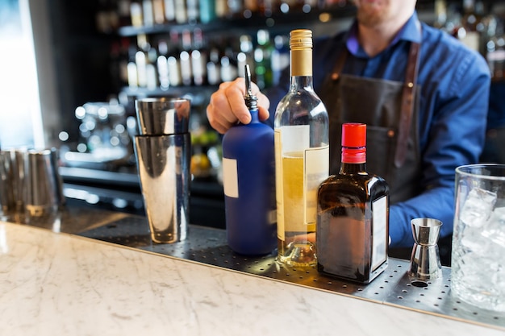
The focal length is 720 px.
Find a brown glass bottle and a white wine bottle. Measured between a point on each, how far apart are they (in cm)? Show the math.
Brown glass bottle: at (352, 215), depth ≈ 86.5 cm
White wine bottle: at (300, 156), depth ≈ 92.6 cm
Difference across the image ≈ 9.3 cm
Depth difference = 92.6 − 86.5 = 6.1 cm
Total distance = √(difference across the image² + depth difference²) = √(9.3² + 6.1²) = 11.1 cm
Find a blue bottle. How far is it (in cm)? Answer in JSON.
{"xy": [250, 183], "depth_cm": 96.4}
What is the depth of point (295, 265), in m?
0.960
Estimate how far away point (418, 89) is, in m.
1.355
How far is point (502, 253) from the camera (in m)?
0.805
